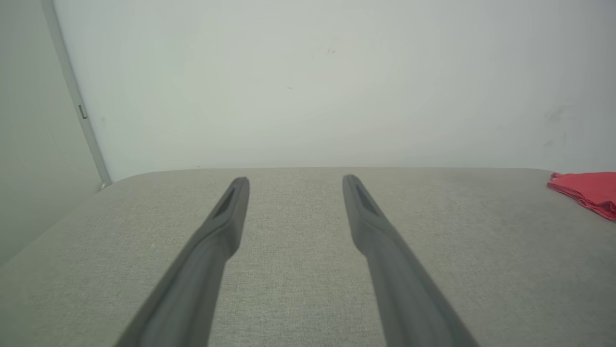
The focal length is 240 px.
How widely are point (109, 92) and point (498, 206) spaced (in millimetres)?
927

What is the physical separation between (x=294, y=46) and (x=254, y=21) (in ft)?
0.365

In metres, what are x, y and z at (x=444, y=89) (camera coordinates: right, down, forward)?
(0.389, -0.216, 0.659)

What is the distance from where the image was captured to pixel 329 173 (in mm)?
505

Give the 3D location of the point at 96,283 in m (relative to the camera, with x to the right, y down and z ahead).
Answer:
(-0.233, 0.129, 0.247)

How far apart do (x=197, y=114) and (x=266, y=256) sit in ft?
1.682

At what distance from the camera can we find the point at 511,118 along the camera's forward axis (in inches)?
27.77

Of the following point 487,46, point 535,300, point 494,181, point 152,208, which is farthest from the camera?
point 487,46

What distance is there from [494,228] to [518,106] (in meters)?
0.578

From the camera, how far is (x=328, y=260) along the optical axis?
0.282 m

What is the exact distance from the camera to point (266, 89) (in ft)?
2.076

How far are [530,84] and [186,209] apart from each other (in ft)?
3.136

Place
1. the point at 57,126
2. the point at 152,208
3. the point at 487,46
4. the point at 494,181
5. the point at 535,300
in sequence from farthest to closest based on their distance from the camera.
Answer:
the point at 487,46
the point at 57,126
the point at 494,181
the point at 152,208
the point at 535,300

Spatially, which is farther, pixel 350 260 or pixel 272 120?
pixel 272 120

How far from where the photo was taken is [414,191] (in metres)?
0.433

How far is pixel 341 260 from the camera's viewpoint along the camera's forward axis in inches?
11.06

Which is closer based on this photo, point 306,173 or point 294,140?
point 306,173

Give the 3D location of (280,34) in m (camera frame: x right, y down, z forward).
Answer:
(-0.067, -0.327, 0.582)

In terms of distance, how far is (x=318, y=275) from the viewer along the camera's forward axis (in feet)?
0.861

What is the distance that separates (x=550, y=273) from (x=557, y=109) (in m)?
0.725

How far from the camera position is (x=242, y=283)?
0.823 feet

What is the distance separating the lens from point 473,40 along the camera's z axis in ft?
2.005

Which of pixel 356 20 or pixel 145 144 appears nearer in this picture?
pixel 356 20
